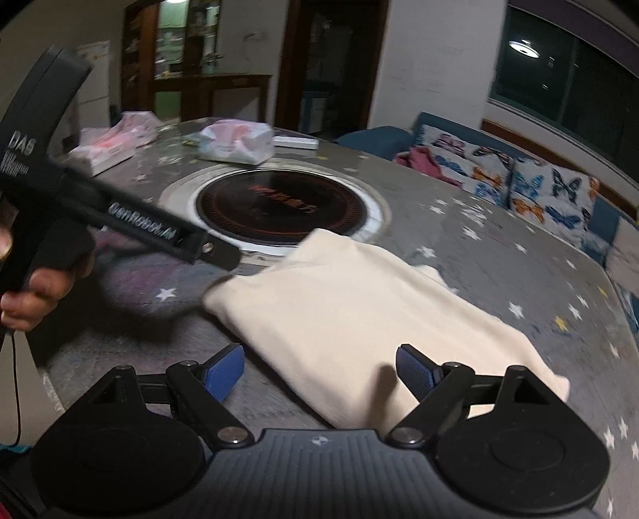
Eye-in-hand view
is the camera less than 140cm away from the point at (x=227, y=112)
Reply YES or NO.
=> NO
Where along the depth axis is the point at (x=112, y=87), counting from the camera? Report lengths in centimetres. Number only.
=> 278.6
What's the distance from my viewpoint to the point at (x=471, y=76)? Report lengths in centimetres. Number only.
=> 141.1
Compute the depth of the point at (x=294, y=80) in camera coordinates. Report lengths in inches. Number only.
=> 84.6
